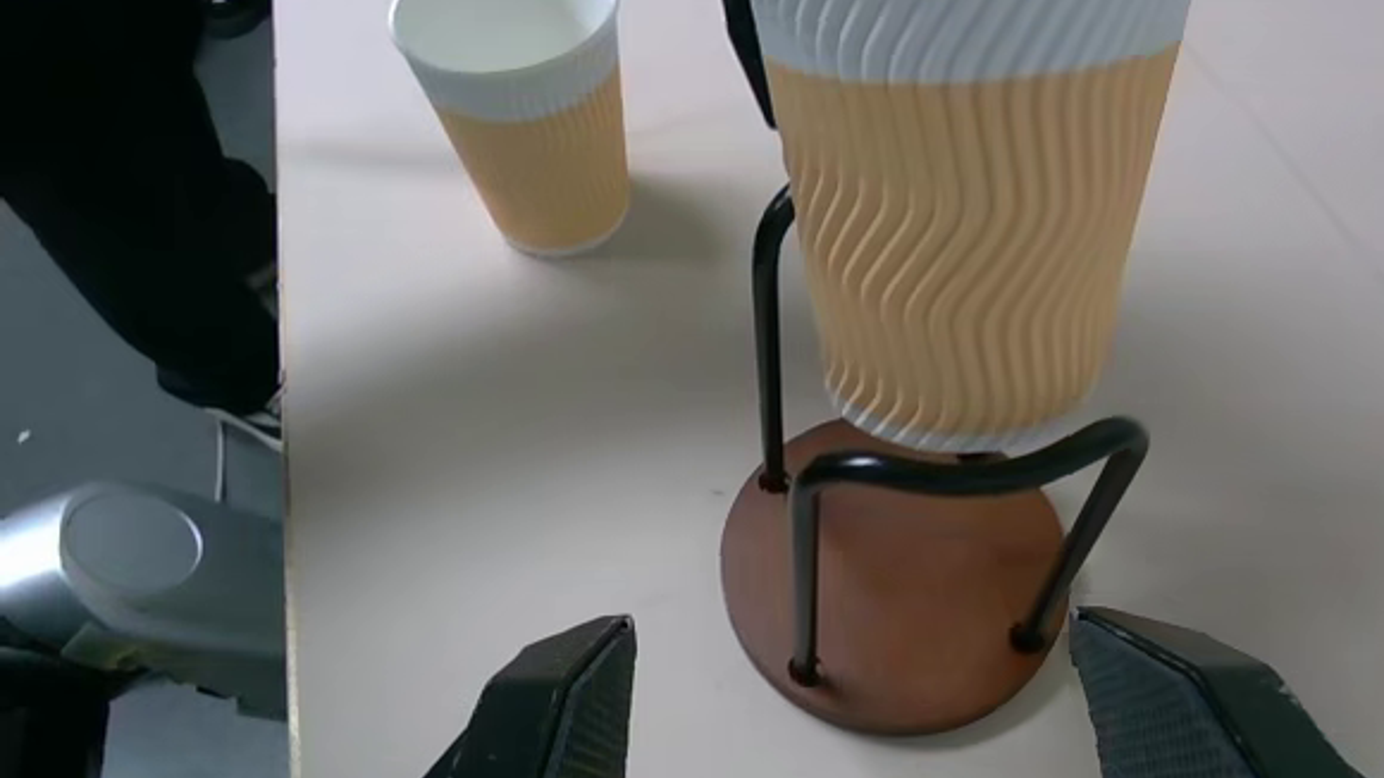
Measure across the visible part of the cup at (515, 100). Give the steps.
Physical size ≈ 6.0 cm
Endpoints: (433, 105), (619, 94)
Size in pixels = sqrt((619 - 433)^2 + (105 - 94)^2) = 186 px
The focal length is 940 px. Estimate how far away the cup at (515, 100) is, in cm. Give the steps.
Distance = focal length * physical size / size in pixels = 940 * 6.0 / 186 = 30.3 cm
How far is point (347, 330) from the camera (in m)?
0.345
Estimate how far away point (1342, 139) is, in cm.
37.3
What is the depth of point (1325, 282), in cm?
33.7
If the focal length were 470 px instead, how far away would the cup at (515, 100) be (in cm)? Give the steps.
Distance = focal length * physical size / size in pixels = 470 * 6.0 / 186 = 15.2 cm
